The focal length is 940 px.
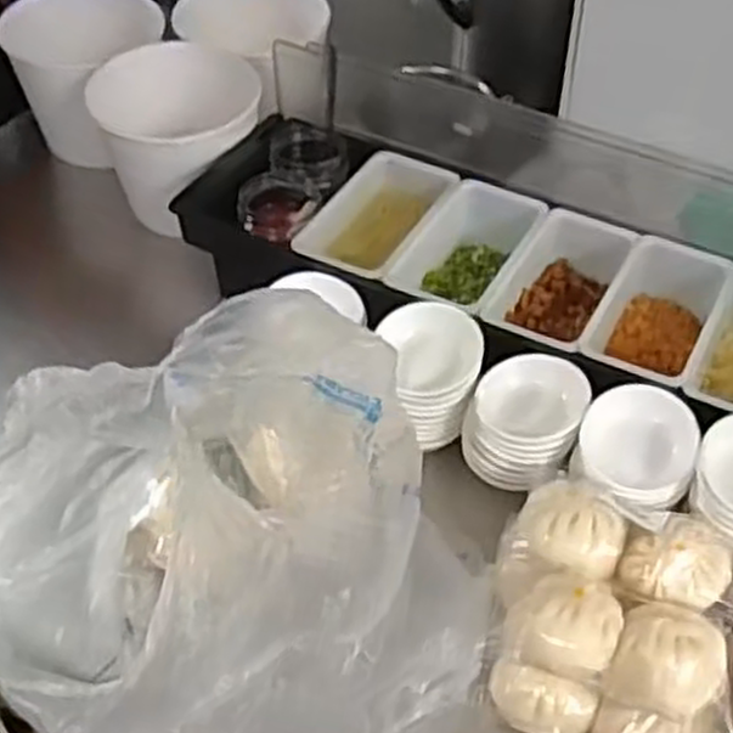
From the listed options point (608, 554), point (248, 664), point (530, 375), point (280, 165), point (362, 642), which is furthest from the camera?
point (280, 165)

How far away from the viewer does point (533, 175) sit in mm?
747

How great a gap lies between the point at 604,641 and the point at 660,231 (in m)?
0.338

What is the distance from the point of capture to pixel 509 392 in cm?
60.6

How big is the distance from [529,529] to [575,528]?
0.089ft

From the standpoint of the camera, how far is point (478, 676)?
52.7 cm

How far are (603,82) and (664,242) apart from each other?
0.404ft

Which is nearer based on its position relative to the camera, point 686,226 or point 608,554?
point 608,554

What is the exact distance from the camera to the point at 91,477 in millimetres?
552

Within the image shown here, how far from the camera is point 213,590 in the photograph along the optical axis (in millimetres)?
383

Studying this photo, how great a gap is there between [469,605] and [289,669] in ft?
0.413

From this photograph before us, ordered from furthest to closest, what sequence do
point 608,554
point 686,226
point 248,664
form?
1. point 686,226
2. point 608,554
3. point 248,664

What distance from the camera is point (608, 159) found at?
70.7 cm

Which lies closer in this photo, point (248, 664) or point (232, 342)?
point (248, 664)

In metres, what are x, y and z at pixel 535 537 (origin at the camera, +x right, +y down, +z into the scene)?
(0.097, 0.099, 0.527)

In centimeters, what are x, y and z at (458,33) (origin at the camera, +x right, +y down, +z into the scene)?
(9.0, -31.0, 91.4)

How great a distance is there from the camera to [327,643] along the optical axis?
441mm

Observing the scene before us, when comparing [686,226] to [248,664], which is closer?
[248,664]

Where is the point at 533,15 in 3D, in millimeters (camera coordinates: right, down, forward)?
(153, -316, 876)

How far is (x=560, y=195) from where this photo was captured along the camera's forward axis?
28.98 inches

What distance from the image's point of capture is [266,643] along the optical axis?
0.410 meters

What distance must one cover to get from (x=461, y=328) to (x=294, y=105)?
0.882 feet

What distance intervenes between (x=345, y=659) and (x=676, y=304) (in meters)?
0.402
